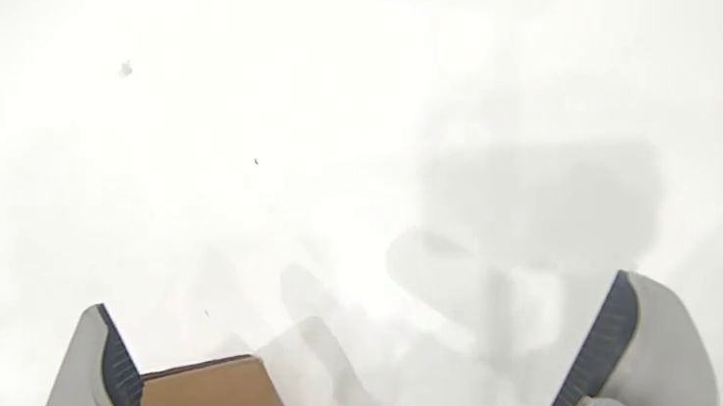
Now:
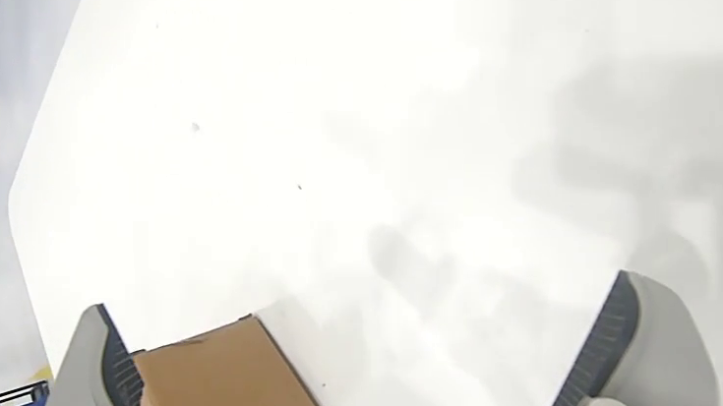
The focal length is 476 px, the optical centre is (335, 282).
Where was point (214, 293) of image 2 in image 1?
[116, 278]
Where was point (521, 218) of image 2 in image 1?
[529, 240]
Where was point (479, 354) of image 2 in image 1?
[452, 388]
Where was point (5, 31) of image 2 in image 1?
out of view
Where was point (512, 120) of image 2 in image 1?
[536, 128]
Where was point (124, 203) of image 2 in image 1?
[10, 153]
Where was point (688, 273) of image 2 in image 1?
[709, 324]
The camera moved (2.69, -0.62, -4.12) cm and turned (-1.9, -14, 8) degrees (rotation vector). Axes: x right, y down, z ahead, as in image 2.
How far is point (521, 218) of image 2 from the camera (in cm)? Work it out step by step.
In image 1: (529, 240)
Lens distortion: small
With the camera's turn undone = (529, 240) rotated by (1.9, 14, -8) degrees = (673, 177)
Parallax in x = 673 - 521 = 152 px
Pixels from centre = 673 - 335 = 338 px
Depth = (focal length * move right - pixels from centre * move ahead) / parallax = (476 * 2.69 - 338 * (-4.12)) / 152 = (1280.44 - (-1392.56)) / 152 = 2673 / 152 = 17.6 cm
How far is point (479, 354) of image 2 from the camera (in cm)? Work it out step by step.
In image 1: (452, 388)
Lens distortion: small
With the camera's turn undone = (452, 388) rotated by (1.9, 14, -8) degrees = (599, 354)
Parallax in x = 599 - 479 = 120 px
Pixels from centre = 599 - 335 = 264 px
Depth = (focal length * move right - pixels from centre * move ahead) / parallax = (476 * 2.69 - 264 * (-4.12)) / 120 = (1280.44 - (-1087.68)) / 120 = 2368.12 / 120 = 19.7 cm
